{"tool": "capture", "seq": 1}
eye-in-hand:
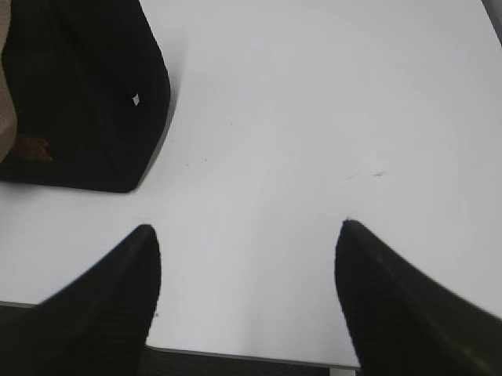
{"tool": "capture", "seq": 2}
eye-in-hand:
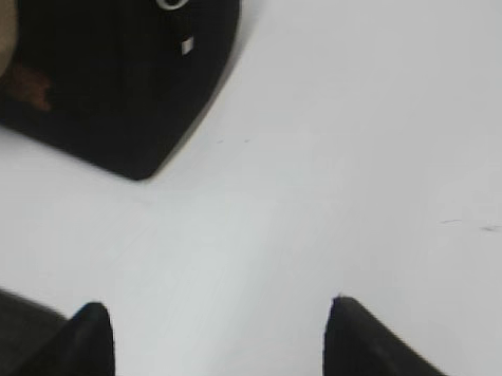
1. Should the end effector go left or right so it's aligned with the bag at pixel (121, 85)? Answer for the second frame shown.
Left, judging by the image.
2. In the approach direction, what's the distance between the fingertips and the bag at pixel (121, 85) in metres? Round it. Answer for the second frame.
I'd say 0.22 m.
